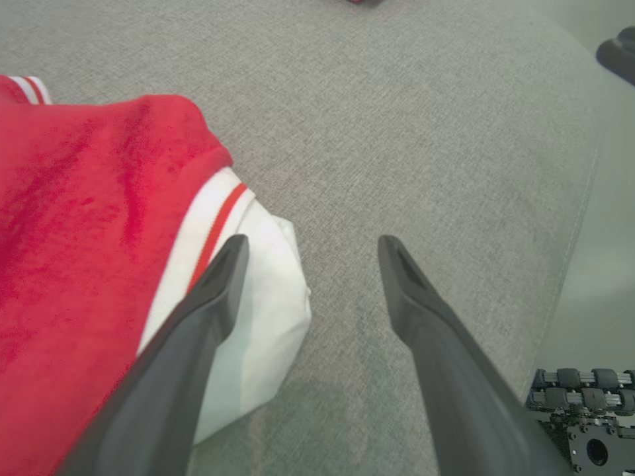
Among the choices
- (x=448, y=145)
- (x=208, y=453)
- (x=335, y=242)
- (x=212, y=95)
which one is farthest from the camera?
(x=448, y=145)

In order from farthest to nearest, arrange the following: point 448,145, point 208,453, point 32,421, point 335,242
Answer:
point 448,145
point 335,242
point 208,453
point 32,421

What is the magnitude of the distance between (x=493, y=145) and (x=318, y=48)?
0.457 ft

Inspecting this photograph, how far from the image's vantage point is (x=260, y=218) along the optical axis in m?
0.121

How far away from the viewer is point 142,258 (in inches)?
3.91

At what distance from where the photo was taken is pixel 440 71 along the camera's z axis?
0.789ft

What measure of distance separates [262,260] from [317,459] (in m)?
0.082

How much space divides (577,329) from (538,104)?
0.175m

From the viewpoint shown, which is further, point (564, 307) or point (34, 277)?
point (564, 307)

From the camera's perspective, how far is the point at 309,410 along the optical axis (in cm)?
13.2

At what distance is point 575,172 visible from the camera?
0.767 feet

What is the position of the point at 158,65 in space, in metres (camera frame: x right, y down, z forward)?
(-0.099, -0.108, 0.192)

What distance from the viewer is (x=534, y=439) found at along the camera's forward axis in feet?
0.177

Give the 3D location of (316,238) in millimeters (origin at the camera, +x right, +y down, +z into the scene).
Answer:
(0, 0, 161)

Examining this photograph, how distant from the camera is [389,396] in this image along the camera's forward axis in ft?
0.471

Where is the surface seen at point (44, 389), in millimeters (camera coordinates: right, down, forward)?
(-74, 41, 82)

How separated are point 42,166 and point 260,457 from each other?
0.127m

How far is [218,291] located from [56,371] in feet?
0.175

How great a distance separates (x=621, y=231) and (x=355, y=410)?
0.766 ft

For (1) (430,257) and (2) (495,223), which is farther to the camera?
(2) (495,223)

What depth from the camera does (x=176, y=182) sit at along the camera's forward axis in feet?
0.364

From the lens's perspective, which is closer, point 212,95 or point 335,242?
point 335,242

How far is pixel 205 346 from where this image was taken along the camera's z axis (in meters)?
0.072
